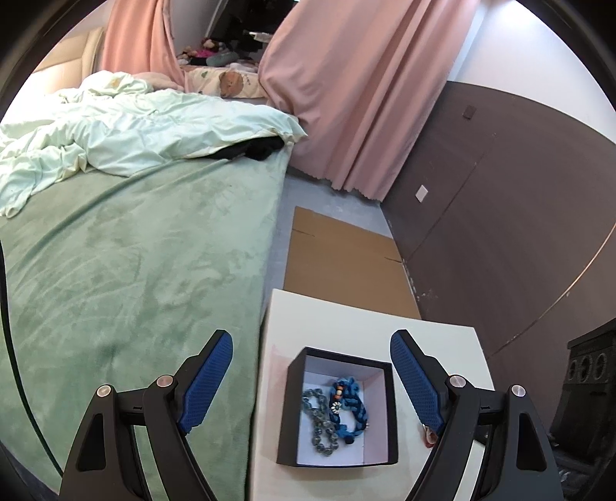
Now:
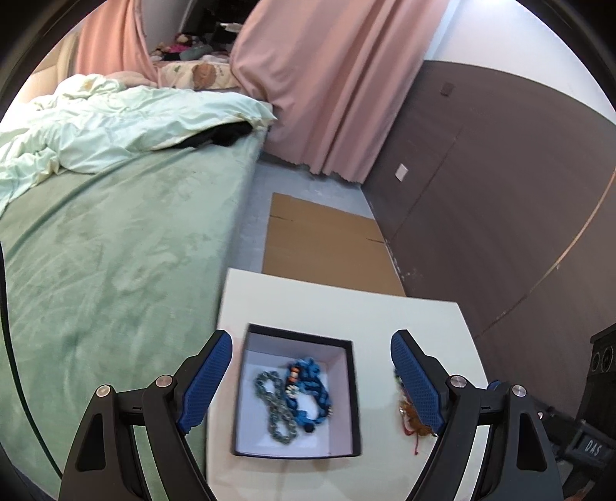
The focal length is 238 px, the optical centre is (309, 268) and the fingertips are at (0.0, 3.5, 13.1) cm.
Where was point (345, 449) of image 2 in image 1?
[381, 458]
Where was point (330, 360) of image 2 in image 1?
[367, 379]
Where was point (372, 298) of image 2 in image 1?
[395, 320]
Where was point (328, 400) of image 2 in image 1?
[365, 415]
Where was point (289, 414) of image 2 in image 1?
[332, 428]
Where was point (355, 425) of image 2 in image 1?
[392, 437]
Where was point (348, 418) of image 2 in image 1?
[385, 431]
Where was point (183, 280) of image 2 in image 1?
[228, 298]
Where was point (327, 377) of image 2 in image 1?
[364, 394]
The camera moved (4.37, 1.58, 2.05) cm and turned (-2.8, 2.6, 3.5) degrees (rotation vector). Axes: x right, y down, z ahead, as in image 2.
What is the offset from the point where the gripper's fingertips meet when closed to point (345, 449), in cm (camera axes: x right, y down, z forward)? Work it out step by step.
In image 1: (381, 458)
Lens distortion: too large to triangulate
Depth by eye ~ 16.4 cm
Right of the camera ~ 3.2 cm
Down from the camera ~ 16.1 cm
From the fingertips = (right, down, depth) - fingertips = (3.2, 16.1, 16.4) - (0.0, 3.5, 13.1) = (3.2, 12.6, 3.3) cm
Is that point where the fingertips would close? no
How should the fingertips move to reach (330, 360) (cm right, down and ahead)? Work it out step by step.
In image 1: (367, 379)
Lens distortion: too large to triangulate
Depth by eye ~ 24.4 cm
Right of the camera ~ 2.2 cm
Down from the camera ~ 10.0 cm
From the fingertips = (right, down, depth) - fingertips = (2.2, 10.0, 24.4) - (0.0, 3.5, 13.1) = (2.2, 6.5, 11.3) cm
Is that point where the fingertips would close? no
